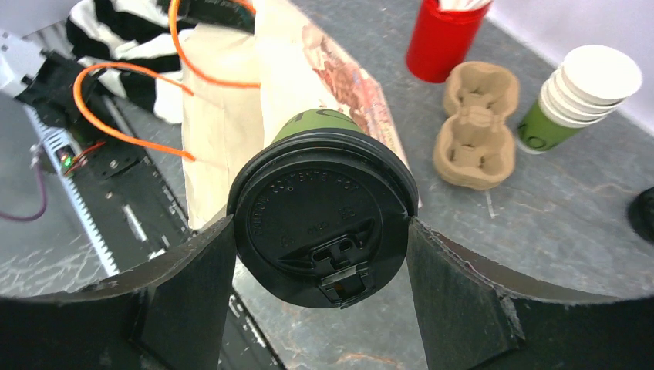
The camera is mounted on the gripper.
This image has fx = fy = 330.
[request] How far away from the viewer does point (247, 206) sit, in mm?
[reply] It's about 138 millimetres away.
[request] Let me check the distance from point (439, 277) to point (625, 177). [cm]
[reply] My estimate is 63.0 centimetres.
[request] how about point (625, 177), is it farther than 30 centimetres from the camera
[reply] Yep.
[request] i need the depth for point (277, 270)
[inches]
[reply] Roughly 5.9 inches.
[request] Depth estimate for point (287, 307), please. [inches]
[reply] About 18.0 inches from the camera.
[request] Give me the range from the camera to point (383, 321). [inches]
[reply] It's 17.7 inches away.
